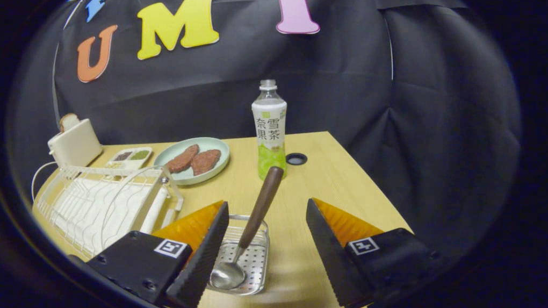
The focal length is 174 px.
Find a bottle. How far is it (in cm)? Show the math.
Location: (269, 131)
Edge pixels: (255, 129), (285, 129)
Apparent size = 285 - 255 = 30 px
True size ≈ 4.8 cm
Depth = focal length × true size / apparent size = 174 × 4.8 / 30 = 27.8 cm
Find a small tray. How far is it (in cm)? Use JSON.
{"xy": [130, 157], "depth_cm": 42.1}
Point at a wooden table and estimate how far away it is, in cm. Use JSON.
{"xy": [332, 190], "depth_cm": 29.3}
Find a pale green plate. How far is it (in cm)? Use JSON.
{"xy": [168, 155], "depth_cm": 41.5}
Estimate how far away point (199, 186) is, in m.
0.32
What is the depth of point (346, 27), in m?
0.48
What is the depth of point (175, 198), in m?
0.28
